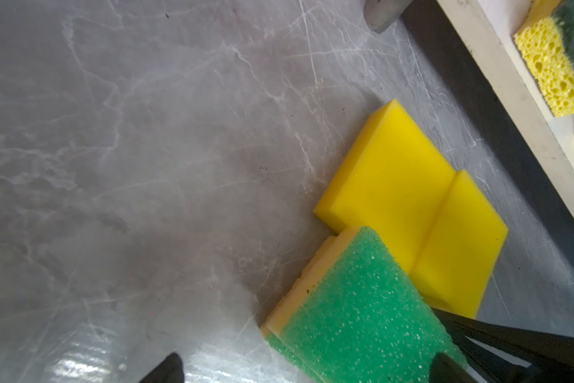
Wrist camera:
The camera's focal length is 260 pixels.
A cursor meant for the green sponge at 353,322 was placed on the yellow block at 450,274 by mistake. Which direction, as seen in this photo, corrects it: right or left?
left
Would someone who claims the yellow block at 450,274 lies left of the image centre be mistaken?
yes
